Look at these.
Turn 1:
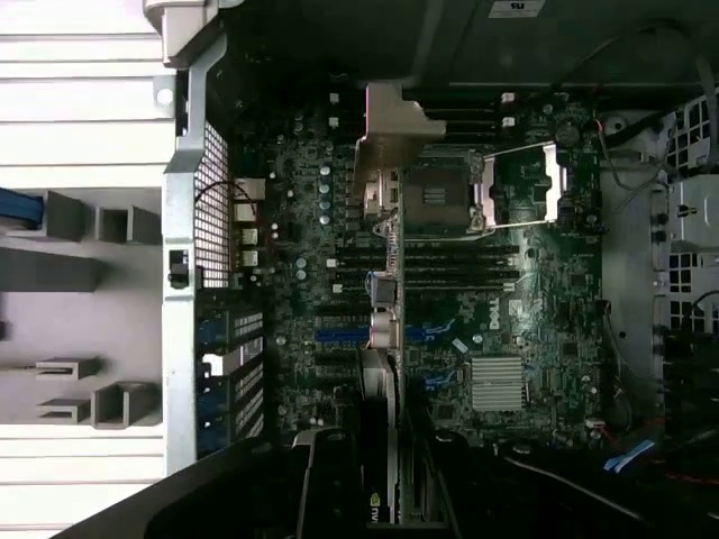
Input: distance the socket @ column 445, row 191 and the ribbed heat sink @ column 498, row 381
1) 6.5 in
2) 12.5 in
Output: 1)
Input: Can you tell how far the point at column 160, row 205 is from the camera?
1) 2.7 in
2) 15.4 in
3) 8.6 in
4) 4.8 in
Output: 2)
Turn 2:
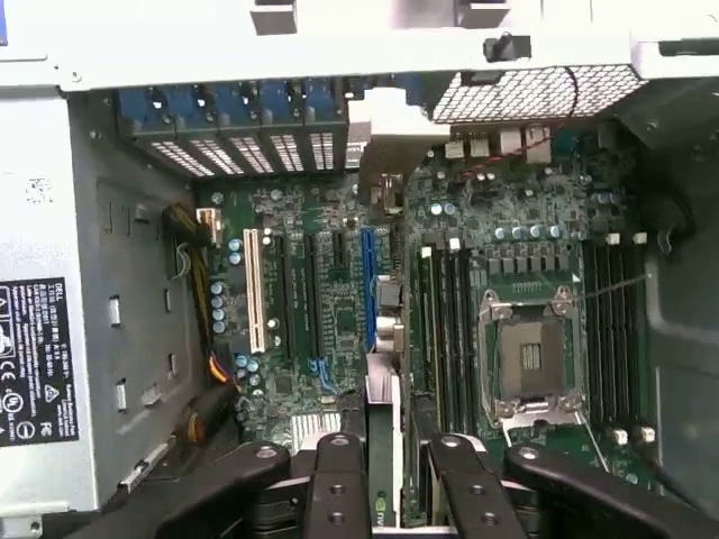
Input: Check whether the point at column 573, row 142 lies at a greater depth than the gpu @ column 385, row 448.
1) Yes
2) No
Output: 1)
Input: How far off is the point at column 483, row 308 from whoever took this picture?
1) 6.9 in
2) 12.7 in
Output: 2)
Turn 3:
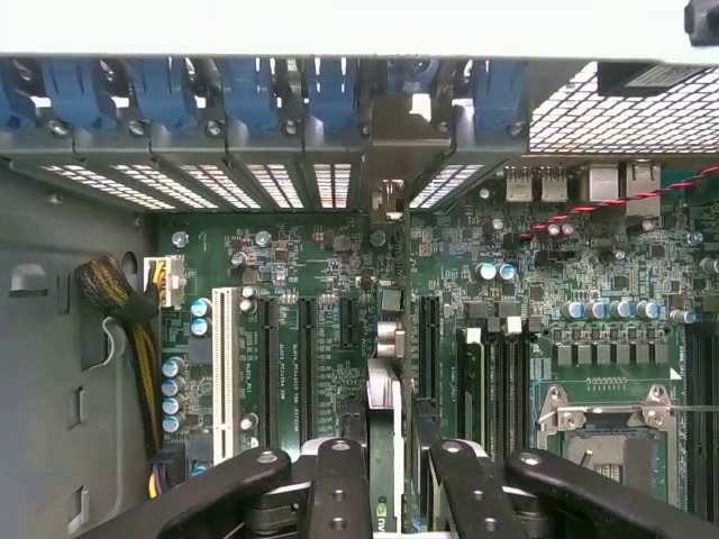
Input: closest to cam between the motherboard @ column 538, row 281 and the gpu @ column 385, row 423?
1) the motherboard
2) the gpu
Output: 2)
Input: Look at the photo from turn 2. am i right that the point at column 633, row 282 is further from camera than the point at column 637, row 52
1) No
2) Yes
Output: 2)
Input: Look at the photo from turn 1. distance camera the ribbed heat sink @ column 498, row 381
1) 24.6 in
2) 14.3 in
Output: 2)
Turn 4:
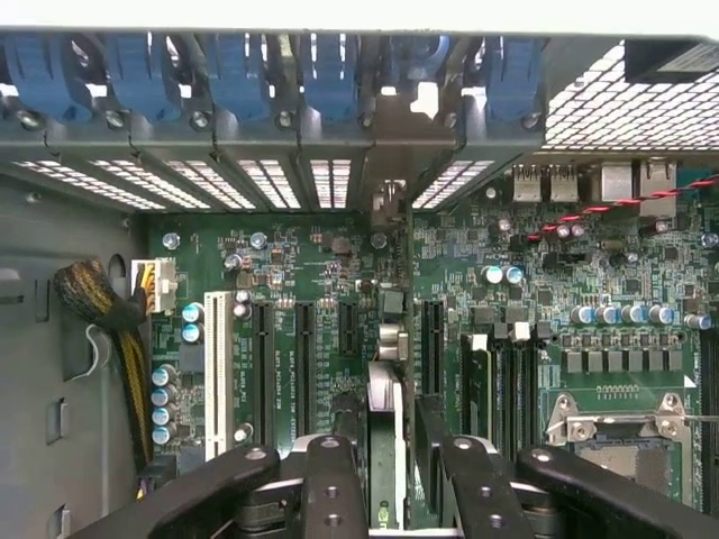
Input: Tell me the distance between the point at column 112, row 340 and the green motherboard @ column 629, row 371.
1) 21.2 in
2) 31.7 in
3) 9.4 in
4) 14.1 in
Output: 3)
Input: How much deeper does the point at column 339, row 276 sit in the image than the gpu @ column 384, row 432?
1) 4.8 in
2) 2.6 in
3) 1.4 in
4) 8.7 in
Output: 2)
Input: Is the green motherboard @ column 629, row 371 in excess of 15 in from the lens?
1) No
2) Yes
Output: 1)
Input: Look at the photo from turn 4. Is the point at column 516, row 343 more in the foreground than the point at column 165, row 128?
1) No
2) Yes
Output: 1)
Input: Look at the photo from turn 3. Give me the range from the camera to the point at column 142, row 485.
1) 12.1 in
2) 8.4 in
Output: 2)
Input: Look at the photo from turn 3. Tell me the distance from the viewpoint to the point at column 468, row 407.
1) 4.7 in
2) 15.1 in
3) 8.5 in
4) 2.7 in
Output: 3)
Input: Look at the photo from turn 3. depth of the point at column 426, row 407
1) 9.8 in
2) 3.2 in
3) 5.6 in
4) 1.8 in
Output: 3)
